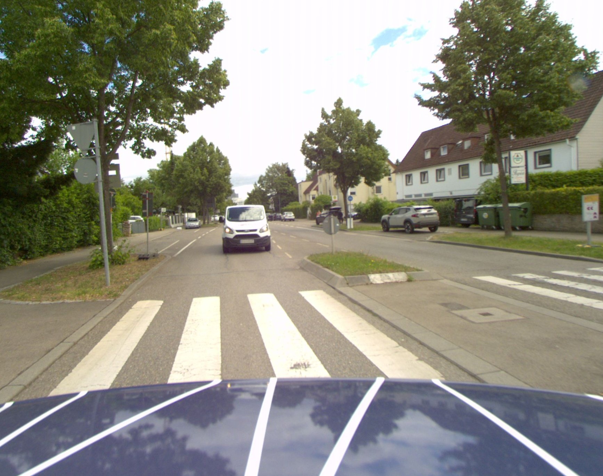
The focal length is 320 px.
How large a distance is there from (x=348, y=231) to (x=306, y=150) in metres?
7.99

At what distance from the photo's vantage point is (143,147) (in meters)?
11.4

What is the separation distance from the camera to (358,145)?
26.2 m

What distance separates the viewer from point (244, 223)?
497 inches

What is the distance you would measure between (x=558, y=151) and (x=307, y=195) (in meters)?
53.8

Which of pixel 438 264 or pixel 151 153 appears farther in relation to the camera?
pixel 151 153

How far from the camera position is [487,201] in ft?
65.0

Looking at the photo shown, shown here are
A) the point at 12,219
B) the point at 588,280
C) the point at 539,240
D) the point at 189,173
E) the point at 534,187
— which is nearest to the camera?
the point at 588,280

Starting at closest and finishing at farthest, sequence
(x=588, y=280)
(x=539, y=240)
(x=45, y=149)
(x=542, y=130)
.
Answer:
(x=588, y=280), (x=45, y=149), (x=542, y=130), (x=539, y=240)

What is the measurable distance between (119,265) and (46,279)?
1.76 m

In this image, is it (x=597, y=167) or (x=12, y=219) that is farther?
(x=597, y=167)

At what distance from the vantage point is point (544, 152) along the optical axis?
27.1 meters

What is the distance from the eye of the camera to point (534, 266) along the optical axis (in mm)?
9038

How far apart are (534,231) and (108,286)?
1877cm

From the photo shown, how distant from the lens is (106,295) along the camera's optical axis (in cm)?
636

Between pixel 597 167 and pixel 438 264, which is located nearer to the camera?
pixel 438 264

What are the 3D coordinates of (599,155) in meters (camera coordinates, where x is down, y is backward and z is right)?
(-6.34, -25.63, 22.20)

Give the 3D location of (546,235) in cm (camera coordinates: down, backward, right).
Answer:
(-17, -1510, 1073)

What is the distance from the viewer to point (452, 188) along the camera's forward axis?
35694 millimetres

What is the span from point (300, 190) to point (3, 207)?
70.2 meters

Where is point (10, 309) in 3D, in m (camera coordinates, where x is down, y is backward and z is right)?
(1.32, -5.47, -5.42)

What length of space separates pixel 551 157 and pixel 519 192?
576 inches

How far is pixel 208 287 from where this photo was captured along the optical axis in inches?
287
